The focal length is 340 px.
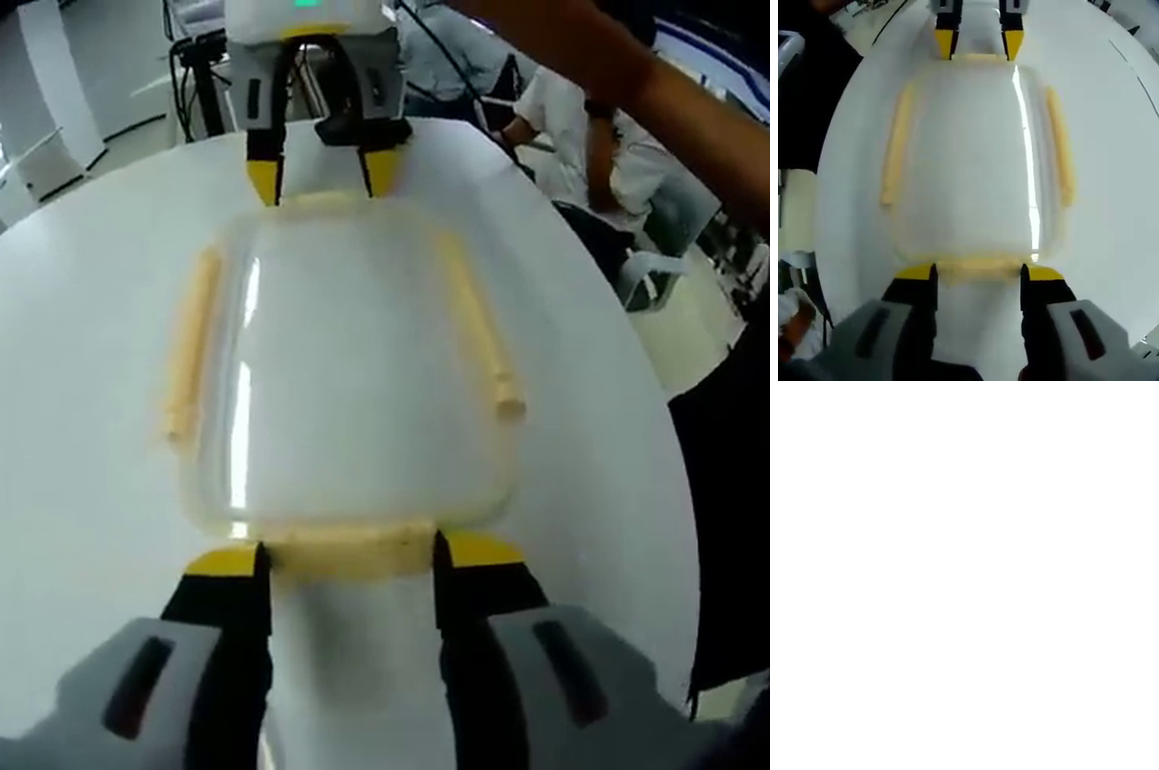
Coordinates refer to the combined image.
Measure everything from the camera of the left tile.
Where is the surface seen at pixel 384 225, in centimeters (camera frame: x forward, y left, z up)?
(20.4, -0.1, 10.4)

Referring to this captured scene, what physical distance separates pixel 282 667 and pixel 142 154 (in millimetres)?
3455

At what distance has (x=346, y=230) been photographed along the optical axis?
0.655ft

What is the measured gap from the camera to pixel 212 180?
0.239 m

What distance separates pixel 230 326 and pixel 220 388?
0.037 m

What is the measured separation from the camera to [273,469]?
13.0 cm

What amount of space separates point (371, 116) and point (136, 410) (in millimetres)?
210

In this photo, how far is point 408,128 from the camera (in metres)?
0.281

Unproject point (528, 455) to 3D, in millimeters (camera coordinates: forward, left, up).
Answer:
(141, -65, -31)

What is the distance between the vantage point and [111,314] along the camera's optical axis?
163 mm

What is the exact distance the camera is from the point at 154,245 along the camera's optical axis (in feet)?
0.639

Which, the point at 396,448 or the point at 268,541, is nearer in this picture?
the point at 268,541

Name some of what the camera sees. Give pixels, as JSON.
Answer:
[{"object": "white shirt", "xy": [641, 167]}, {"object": "clear storage box", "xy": [349, 371]}, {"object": "round white table", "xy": [18, 484]}]

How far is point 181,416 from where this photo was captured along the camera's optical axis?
12.9 centimetres

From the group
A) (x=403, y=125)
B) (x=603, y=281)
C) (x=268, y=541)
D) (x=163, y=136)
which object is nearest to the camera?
(x=268, y=541)

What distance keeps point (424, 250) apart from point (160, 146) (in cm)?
326.1

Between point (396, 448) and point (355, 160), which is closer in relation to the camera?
point (396, 448)

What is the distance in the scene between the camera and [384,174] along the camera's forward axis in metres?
0.187
